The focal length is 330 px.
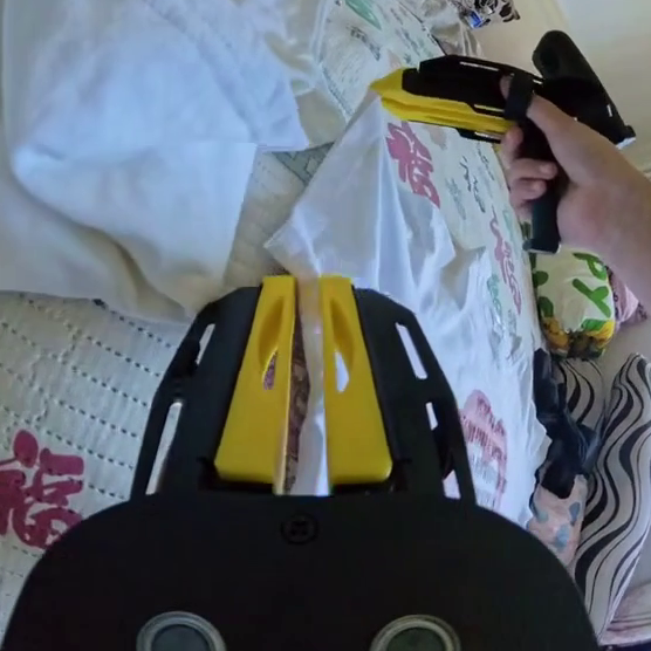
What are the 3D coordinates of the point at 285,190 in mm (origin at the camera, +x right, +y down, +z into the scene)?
(-26, -87, 200)

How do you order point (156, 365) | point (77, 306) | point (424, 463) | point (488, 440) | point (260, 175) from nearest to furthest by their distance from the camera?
point (424, 463) < point (77, 306) < point (156, 365) < point (260, 175) < point (488, 440)

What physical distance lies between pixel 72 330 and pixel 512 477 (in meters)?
0.621

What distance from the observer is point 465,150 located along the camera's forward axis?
0.591 m

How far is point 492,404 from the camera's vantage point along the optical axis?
420 mm

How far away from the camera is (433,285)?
0.331m

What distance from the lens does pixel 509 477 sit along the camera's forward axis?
47.4 cm

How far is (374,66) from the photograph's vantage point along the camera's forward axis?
1.092 ft

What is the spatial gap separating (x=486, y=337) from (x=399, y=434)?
0.416 meters

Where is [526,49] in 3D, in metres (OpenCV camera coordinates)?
(0.992, -1.250, 1.024)

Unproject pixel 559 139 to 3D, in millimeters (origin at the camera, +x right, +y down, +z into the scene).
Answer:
(142, -103, 146)

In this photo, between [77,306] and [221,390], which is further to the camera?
[77,306]

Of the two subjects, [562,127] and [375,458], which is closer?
[375,458]

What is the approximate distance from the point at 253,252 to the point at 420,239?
21.1 cm

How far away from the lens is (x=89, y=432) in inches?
4.20

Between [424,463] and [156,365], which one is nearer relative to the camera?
[424,463]

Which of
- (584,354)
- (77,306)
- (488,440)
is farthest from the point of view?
(584,354)

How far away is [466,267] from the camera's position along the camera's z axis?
0.420 meters

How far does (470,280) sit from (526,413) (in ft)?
1.192

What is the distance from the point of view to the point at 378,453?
70mm

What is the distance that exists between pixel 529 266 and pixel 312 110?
102.3 cm

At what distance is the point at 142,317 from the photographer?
0.124 m

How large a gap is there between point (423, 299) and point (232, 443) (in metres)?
0.269
